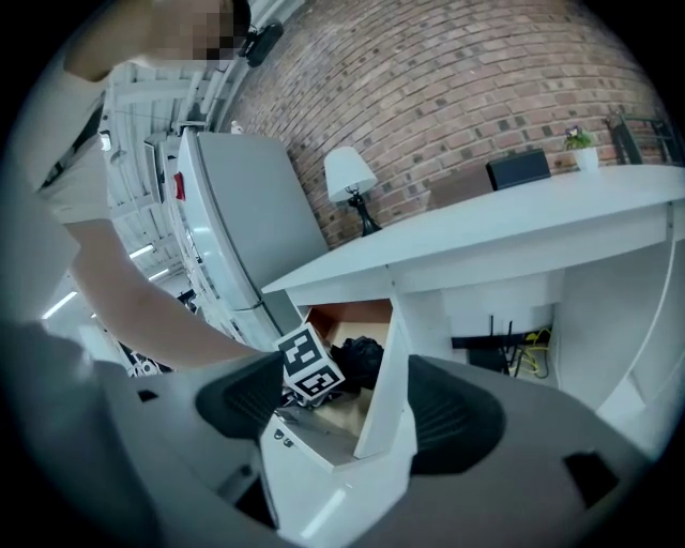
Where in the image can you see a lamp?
348,174
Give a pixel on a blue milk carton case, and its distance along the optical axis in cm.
I can't tell, because I don't see any blue milk carton case.
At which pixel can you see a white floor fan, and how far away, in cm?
There isn't a white floor fan in this view.
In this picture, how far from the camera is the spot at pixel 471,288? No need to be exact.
56 centimetres
